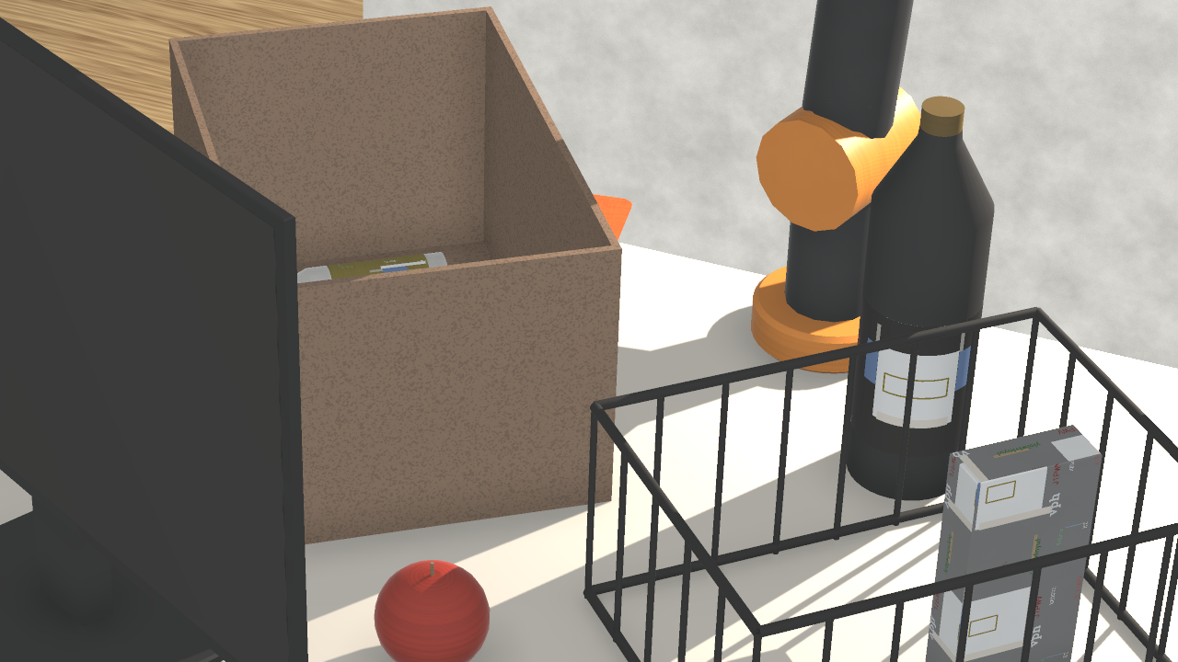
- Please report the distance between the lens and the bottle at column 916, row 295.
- Around 2.12 metres.
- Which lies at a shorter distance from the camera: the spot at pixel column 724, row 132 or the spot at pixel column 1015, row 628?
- The spot at pixel column 1015, row 628 is in front.
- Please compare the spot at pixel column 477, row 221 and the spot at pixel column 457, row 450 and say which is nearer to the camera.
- The spot at pixel column 457, row 450 is in front.
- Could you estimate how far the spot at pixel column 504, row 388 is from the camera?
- Looks like 2.12 metres.
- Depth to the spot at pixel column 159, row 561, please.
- Estimated at 1.89 metres.
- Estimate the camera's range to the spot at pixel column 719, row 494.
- 2.10 metres from the camera.
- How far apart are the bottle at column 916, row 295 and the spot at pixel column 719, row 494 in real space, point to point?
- roughly 0.20 metres
